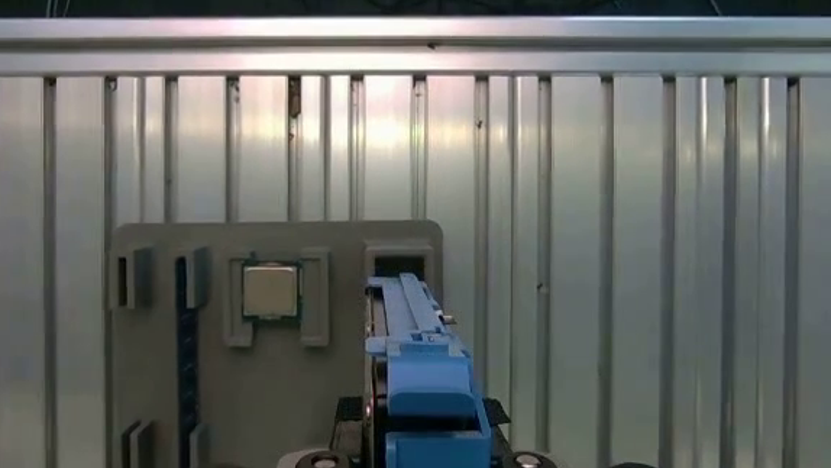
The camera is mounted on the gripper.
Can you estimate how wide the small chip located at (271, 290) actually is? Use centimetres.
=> Around 3.4 centimetres across.
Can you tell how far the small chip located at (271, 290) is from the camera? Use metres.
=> Close to 0.348 metres.
